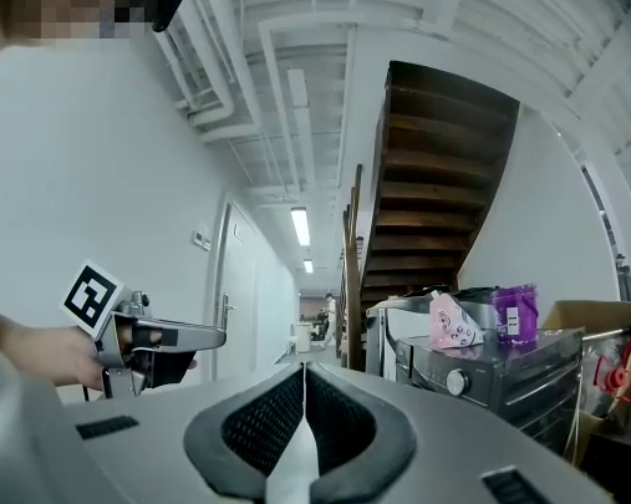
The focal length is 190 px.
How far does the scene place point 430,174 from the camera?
148.5 cm

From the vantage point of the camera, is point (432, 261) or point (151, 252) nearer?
point (151, 252)

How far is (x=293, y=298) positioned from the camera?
3975 millimetres

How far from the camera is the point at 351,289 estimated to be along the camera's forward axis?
223.1cm

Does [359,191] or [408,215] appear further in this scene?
[359,191]

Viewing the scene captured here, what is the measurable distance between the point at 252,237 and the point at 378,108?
1.885 m

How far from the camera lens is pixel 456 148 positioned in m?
1.337

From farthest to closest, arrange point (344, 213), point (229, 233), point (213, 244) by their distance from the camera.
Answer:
point (344, 213)
point (229, 233)
point (213, 244)

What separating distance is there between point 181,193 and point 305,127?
3.385ft

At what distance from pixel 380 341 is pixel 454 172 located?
1.551 m

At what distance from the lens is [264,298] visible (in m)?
2.713

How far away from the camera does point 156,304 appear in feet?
2.646

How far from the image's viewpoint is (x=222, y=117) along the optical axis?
1.109 m

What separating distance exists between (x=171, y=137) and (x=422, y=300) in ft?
6.185

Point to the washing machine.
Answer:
(505, 377)

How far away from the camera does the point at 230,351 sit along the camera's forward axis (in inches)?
59.32

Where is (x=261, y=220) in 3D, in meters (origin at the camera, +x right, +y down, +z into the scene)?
(-0.790, -0.472, 2.738)

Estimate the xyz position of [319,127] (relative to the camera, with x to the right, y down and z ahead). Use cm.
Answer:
(4.3, -117.1, 163.2)
